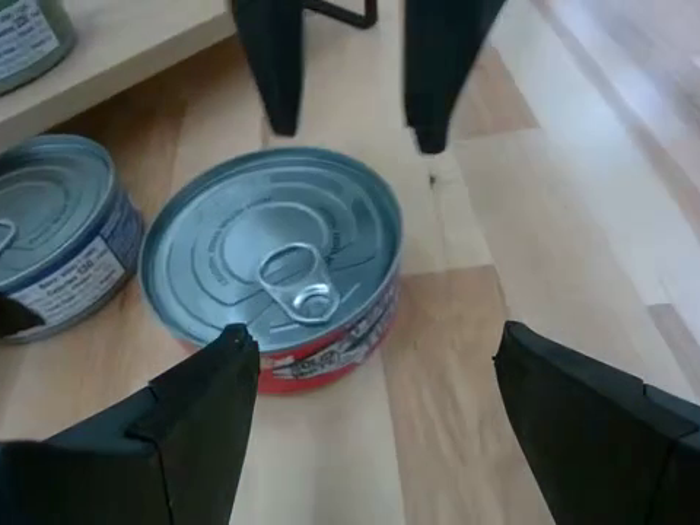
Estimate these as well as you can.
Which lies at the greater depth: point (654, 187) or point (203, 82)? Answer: point (203, 82)
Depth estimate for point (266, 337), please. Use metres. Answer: 0.129
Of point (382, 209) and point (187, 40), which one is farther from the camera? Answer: point (187, 40)
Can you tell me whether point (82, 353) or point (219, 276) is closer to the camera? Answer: point (219, 276)
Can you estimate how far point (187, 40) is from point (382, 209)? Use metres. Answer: 0.143
